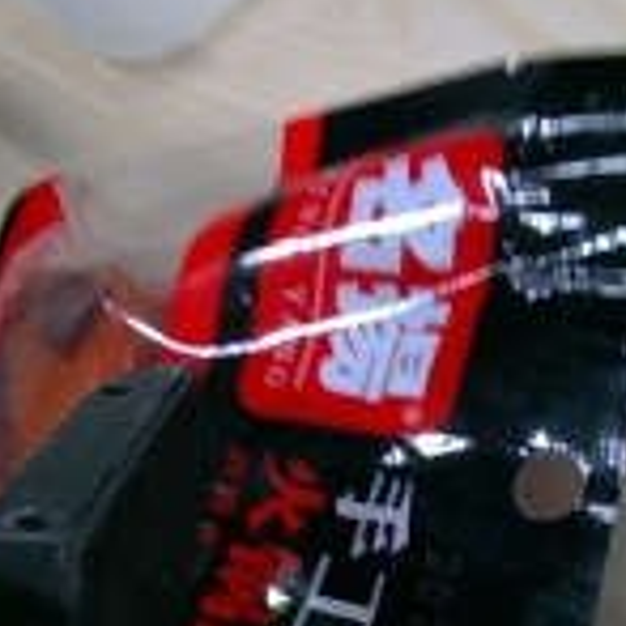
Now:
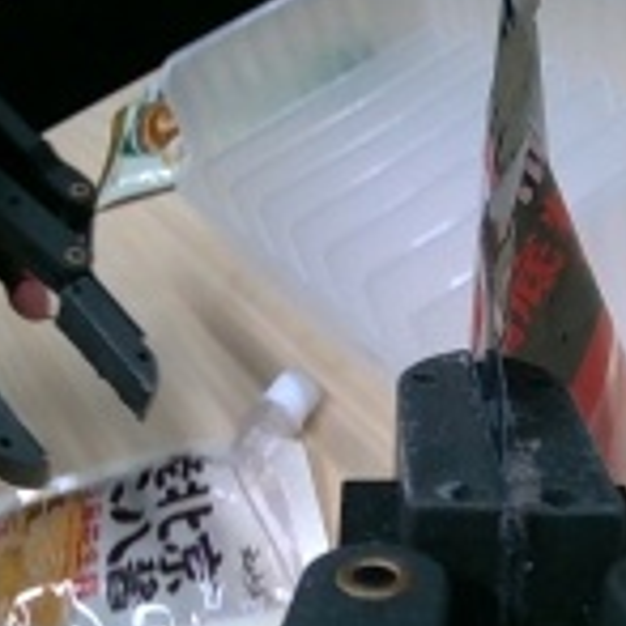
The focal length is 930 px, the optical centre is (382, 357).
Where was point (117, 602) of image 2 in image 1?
out of view
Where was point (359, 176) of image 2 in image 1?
out of view
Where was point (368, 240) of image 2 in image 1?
out of view
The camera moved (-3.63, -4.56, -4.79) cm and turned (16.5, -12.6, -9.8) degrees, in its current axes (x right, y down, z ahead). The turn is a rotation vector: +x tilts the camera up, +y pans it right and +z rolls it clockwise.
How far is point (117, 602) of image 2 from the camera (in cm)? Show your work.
Same point in image 1: out of view, so can't triangulate
Depth ≈ 28.1 cm
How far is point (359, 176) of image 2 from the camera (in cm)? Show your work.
Same point in image 1: out of view, so can't triangulate
Depth ≈ 35.6 cm
